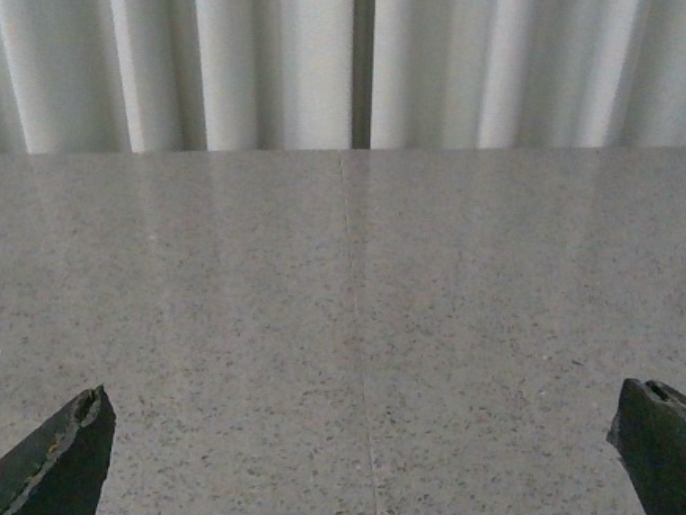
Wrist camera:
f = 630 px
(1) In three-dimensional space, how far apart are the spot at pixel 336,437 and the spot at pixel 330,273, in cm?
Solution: 15.6 cm
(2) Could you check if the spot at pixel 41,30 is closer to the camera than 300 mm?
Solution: no
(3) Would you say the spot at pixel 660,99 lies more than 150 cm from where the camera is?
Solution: no
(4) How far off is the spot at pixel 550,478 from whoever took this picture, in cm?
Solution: 29.3 cm
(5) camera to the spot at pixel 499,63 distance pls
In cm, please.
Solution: 65.3 cm
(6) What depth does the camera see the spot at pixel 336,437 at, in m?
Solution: 0.309 m
